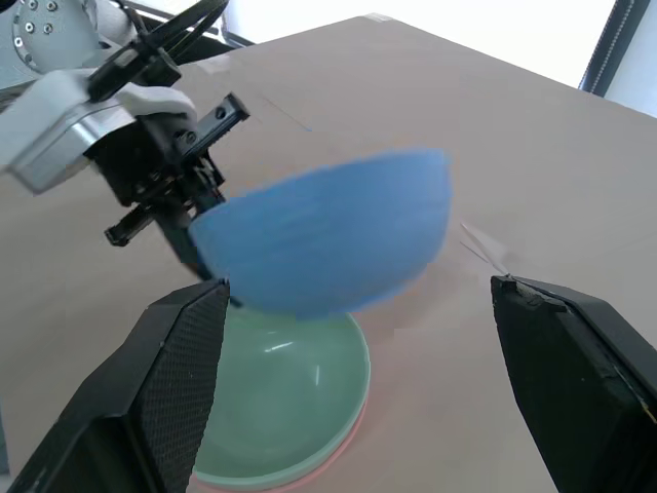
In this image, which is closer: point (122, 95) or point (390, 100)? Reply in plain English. Point (122, 95).
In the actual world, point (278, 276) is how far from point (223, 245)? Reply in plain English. That's roughly 2.6 centimetres.
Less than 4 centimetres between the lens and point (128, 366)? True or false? false
